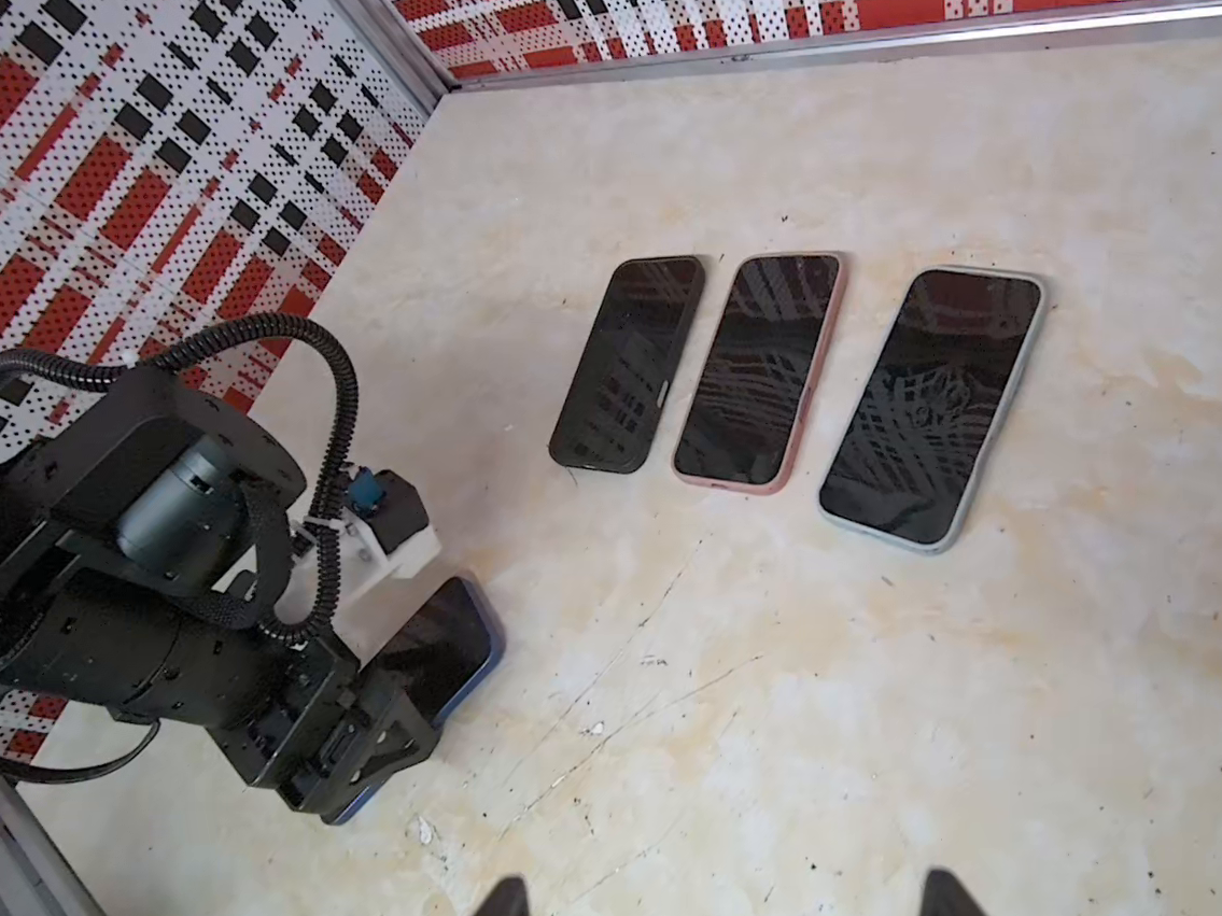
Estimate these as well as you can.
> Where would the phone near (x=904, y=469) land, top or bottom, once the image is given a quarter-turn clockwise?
bottom
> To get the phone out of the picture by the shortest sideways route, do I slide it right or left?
right
